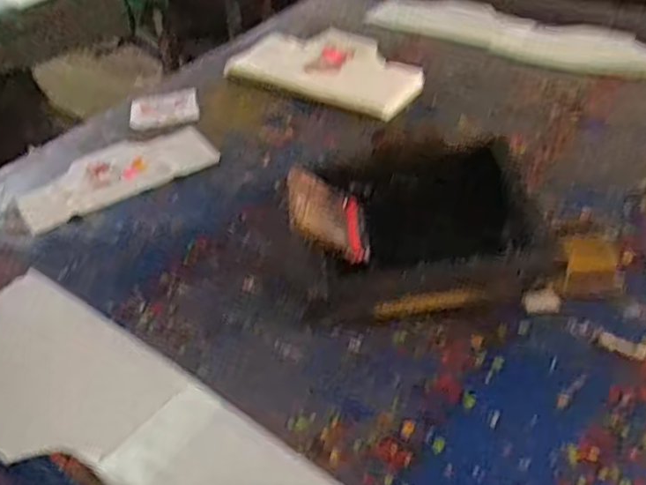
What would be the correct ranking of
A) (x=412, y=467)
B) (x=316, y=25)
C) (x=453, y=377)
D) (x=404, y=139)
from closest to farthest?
(x=412, y=467), (x=453, y=377), (x=404, y=139), (x=316, y=25)

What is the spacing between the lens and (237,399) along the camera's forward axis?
0.649m

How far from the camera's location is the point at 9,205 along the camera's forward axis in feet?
3.019

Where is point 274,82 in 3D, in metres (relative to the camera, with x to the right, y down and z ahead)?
(-0.083, -0.273, 1.126)

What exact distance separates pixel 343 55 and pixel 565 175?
459 millimetres

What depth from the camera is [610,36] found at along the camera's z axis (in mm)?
1239

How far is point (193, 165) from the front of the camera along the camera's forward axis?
961 mm

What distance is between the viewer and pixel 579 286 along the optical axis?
73.9 centimetres

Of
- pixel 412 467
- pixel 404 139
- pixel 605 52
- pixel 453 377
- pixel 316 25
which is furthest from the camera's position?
pixel 316 25

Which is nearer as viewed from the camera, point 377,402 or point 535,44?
point 377,402

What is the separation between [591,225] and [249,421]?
474mm

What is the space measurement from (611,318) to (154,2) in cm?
169.0

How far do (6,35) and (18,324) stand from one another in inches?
46.13

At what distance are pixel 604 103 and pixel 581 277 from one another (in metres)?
0.426

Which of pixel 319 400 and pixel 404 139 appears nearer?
pixel 319 400

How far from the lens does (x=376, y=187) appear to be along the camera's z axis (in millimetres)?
868

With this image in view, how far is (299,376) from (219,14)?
7.131ft

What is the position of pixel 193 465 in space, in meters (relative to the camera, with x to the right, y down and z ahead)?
(-0.118, 0.202, 0.596)

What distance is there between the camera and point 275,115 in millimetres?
1048

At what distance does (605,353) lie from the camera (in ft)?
2.220

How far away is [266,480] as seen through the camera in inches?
22.82

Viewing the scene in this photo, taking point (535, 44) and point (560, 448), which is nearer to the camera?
point (560, 448)

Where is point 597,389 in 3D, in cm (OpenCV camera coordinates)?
(26.2, 14.0, 64.5)
